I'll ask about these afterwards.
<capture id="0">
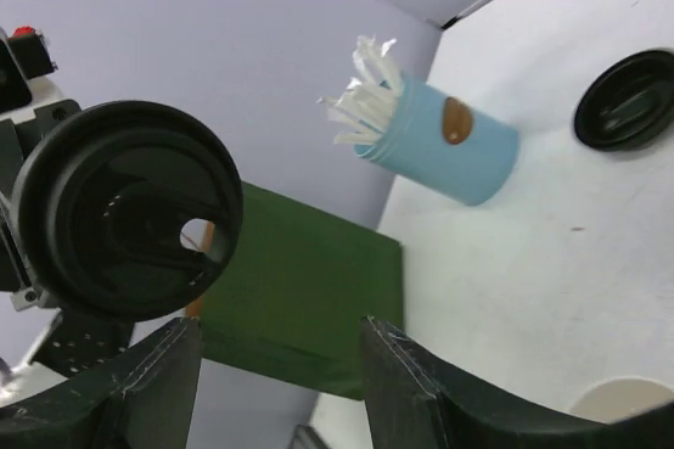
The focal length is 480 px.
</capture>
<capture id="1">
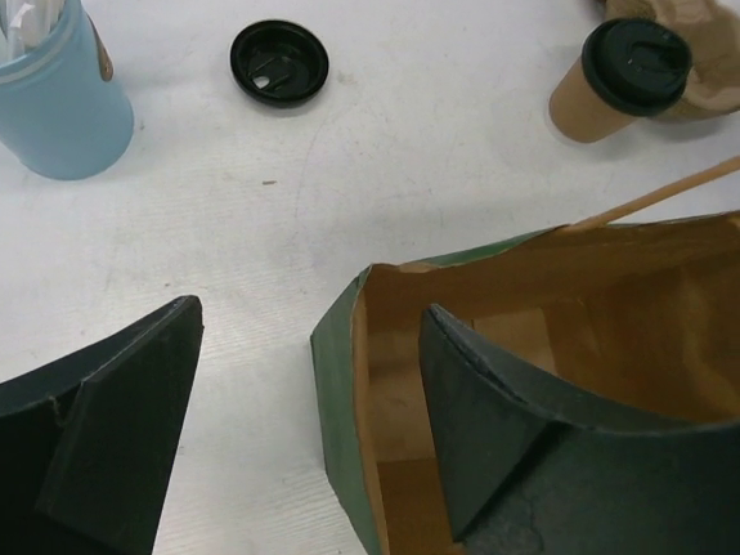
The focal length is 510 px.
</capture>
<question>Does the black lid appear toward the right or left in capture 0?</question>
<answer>Right.</answer>
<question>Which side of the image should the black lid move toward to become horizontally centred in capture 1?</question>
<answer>Left.</answer>
